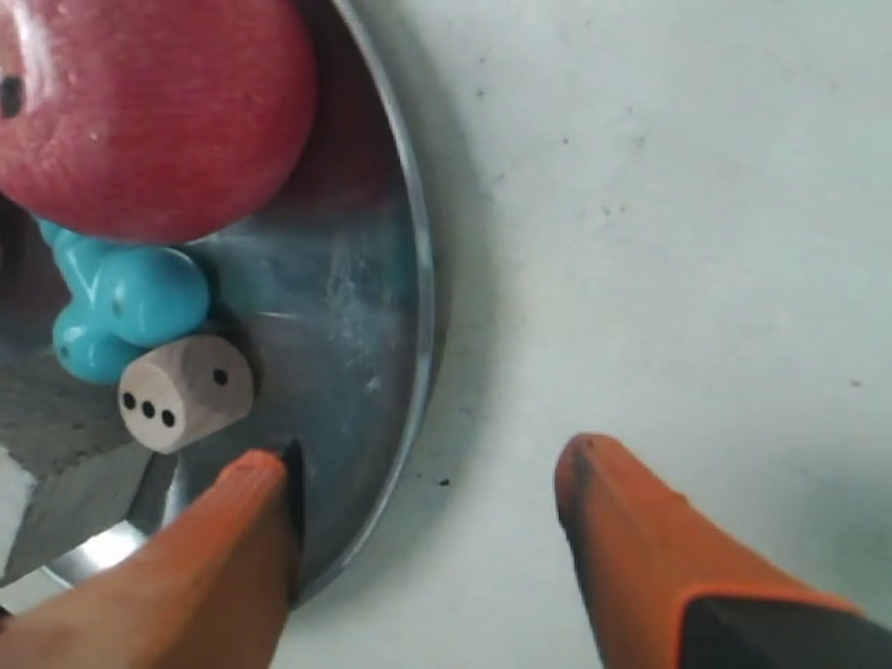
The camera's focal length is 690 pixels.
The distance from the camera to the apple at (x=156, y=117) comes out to 5.5 inches.
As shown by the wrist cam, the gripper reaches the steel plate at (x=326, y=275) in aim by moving up.
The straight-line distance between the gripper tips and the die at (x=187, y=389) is 4.0 inches.
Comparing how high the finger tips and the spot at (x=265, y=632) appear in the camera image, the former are higher.
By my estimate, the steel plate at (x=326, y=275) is 7.7 inches from the camera.
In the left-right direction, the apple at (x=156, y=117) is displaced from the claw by 2.2 inches left.
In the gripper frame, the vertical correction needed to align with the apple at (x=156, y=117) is 2.3 inches up.
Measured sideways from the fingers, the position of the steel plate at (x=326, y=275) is 1.3 inches left.
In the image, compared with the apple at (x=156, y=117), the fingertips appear lower.
